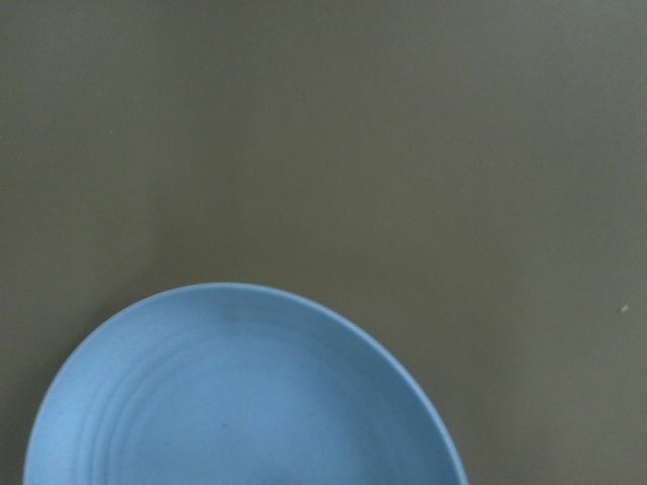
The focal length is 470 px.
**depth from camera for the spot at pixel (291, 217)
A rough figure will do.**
It's roughly 24 cm from the lens.

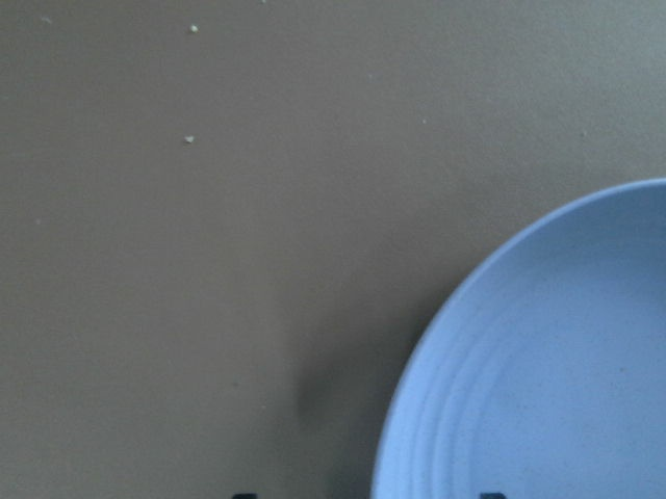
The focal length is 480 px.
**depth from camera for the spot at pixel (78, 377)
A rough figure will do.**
It's roughly 17 cm from the lens.

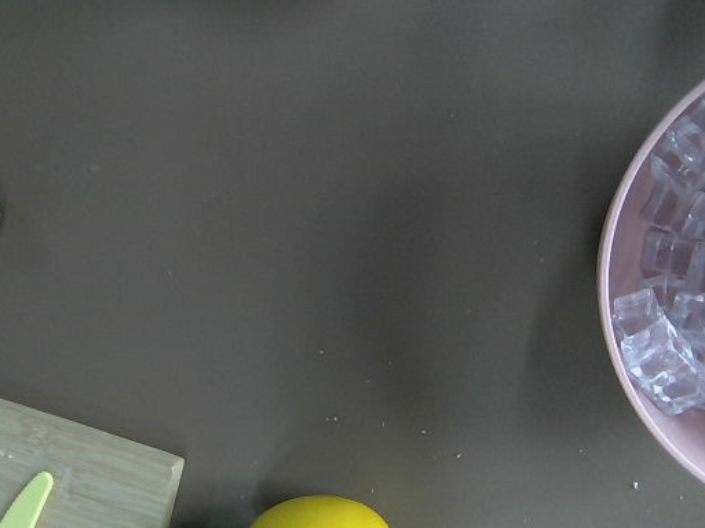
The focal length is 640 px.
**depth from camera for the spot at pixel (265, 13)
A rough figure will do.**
It's roughly 36 cm from the lens.

